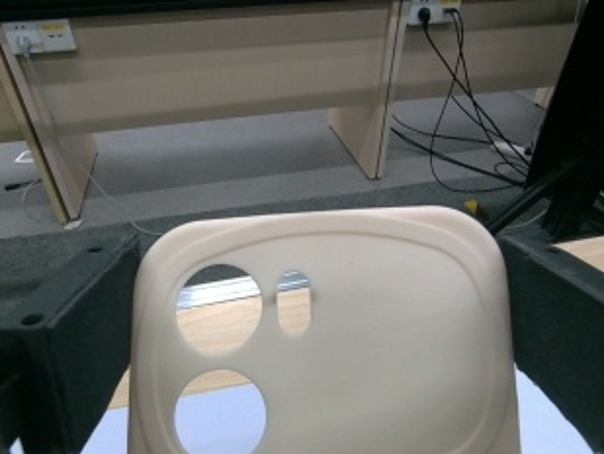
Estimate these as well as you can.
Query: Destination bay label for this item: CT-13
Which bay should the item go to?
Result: The item should go to bay CT-13.
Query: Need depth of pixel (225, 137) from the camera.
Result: 209.8cm
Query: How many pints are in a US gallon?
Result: 8 pints
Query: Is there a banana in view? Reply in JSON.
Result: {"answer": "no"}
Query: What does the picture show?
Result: A cream phone case with camera cutouts sits between two dark gripper jaws, with wooden desk panels, sockets, cables and grey carpet behind.
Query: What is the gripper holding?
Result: A cream phone case
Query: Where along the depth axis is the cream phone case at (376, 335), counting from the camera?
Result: 9.0cm
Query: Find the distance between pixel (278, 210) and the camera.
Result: 159.4cm
